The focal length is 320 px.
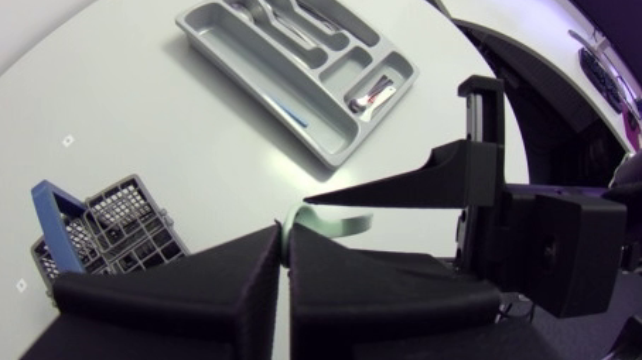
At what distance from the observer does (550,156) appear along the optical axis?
73.05 inches

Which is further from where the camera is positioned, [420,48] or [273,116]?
[420,48]

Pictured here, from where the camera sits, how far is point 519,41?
0.83m

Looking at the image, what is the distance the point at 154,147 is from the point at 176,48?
0.643 ft

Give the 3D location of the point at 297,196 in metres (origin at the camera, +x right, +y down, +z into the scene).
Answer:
(-0.032, 0.024, 0.445)

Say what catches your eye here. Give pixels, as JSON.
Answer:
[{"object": "drawer organizer", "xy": [293, 44]}]

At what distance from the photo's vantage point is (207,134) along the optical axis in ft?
1.45

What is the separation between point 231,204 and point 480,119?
34.1cm

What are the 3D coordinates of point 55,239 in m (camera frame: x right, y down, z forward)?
(-0.172, 0.045, 0.155)

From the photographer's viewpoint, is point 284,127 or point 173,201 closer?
point 173,201

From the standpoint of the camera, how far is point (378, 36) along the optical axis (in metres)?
0.56

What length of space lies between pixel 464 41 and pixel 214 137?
658 mm

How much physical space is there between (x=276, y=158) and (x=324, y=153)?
0.232ft

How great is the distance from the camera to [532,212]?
124mm

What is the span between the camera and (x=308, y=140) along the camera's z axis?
1.450 feet

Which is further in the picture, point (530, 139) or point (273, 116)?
point (530, 139)

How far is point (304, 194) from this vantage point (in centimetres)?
44.9

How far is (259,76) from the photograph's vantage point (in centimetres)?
50.1
